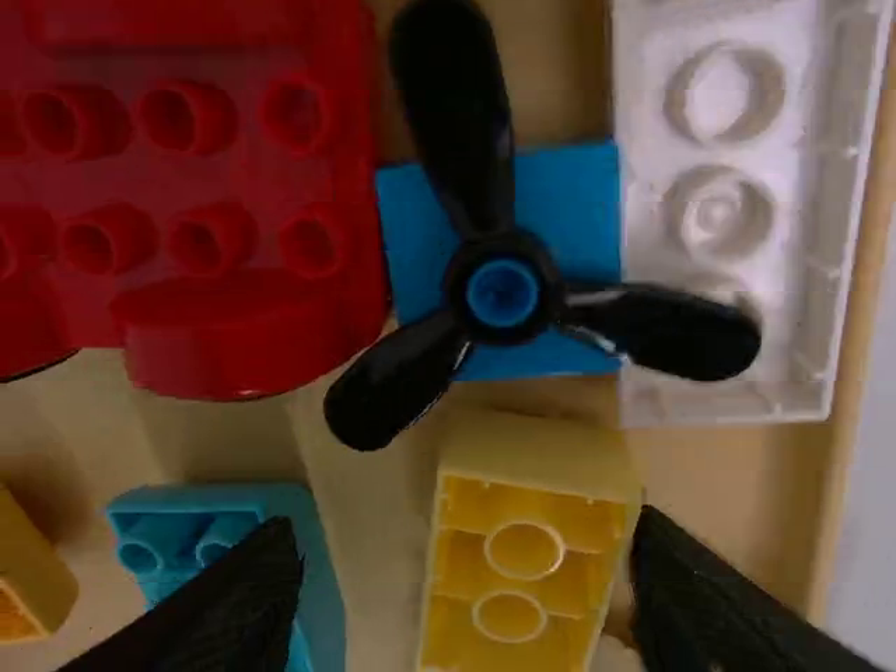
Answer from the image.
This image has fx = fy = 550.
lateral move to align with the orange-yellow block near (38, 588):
Left 8.7 cm.
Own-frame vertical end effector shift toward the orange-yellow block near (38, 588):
Down.
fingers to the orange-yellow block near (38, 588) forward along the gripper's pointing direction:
0.8 cm.
